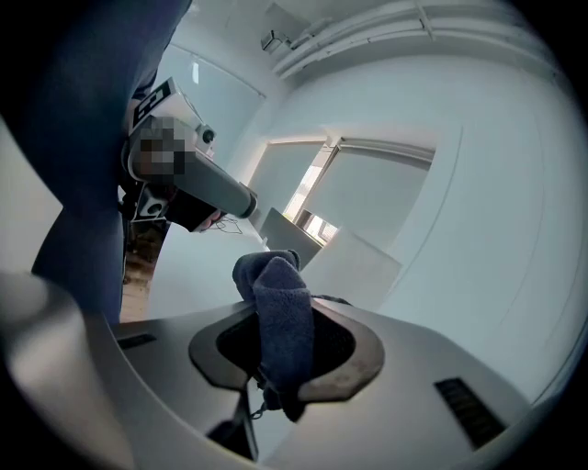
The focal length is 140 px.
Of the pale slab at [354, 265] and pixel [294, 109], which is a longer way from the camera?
Pixel [294, 109], it's more distant.
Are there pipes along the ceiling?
Yes, there are
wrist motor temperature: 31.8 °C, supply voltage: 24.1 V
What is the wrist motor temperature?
31.8 °C
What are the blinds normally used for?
Blocking light from windows
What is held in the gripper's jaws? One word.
Cloth
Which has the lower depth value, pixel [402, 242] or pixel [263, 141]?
The nearer one is pixel [402, 242].
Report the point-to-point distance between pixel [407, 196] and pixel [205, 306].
~98.8 cm
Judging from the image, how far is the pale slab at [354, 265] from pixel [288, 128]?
Just about 166.4 cm.
